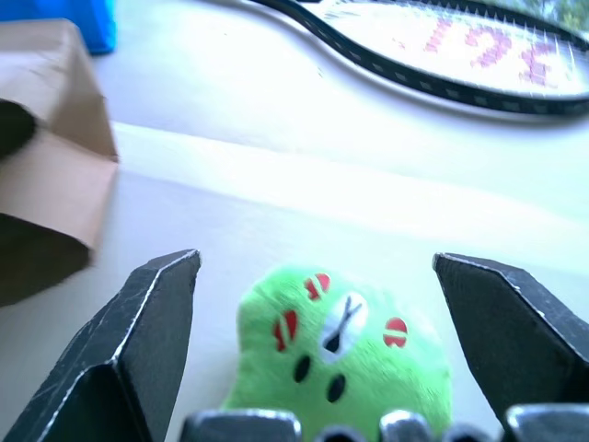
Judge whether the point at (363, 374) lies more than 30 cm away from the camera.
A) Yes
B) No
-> B) No
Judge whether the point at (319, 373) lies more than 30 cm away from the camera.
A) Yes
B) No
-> B) No
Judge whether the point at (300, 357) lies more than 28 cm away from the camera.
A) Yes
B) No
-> B) No
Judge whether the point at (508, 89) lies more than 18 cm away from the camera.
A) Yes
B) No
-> A) Yes
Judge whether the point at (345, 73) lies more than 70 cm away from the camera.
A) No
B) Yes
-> A) No
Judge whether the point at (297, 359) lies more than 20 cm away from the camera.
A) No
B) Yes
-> A) No
